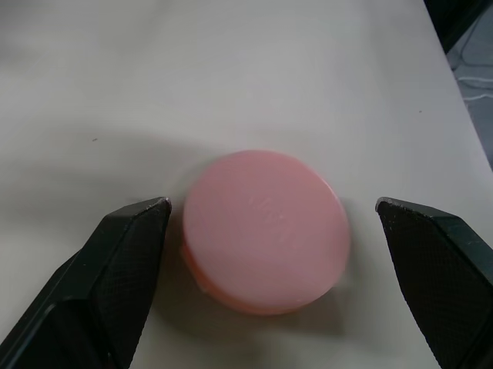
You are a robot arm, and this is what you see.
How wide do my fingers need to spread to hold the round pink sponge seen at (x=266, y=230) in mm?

~51 mm

